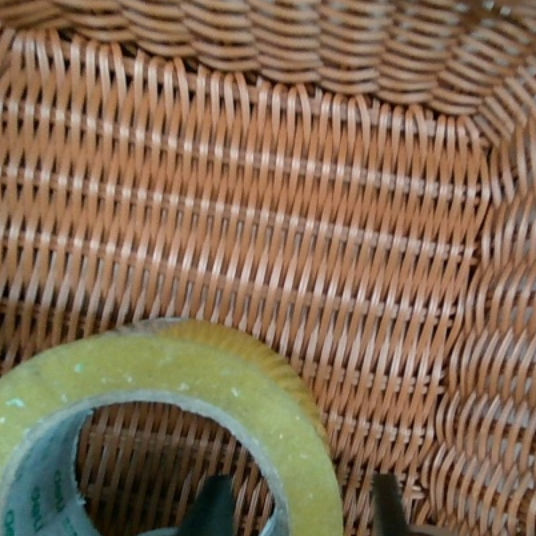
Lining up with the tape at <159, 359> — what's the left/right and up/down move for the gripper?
3.5 centimeters left / 5.1 centimeters up
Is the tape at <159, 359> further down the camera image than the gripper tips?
no
